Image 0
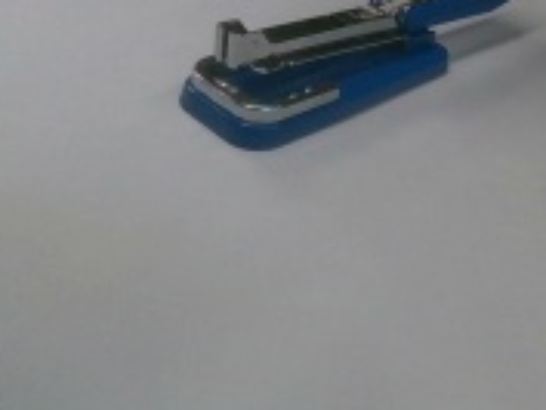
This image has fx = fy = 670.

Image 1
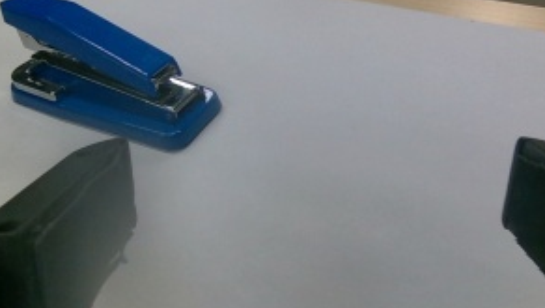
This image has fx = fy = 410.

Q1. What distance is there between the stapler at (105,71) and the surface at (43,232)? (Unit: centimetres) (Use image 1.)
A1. 18.0 cm

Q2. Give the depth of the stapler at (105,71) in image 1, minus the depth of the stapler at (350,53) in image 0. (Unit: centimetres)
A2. -8.3 cm

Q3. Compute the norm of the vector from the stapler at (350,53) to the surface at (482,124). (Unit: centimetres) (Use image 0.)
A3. 6.7 cm

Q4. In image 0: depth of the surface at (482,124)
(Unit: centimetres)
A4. 30.7 cm

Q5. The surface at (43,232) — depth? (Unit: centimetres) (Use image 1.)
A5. 6.2 cm

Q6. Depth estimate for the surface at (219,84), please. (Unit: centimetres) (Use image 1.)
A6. 26.3 cm

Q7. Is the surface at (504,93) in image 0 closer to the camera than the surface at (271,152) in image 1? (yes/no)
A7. no

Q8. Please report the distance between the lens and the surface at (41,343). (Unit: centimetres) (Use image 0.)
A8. 18.4 cm

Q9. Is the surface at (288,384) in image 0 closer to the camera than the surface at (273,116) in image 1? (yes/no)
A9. yes

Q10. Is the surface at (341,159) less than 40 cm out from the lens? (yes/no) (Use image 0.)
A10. yes

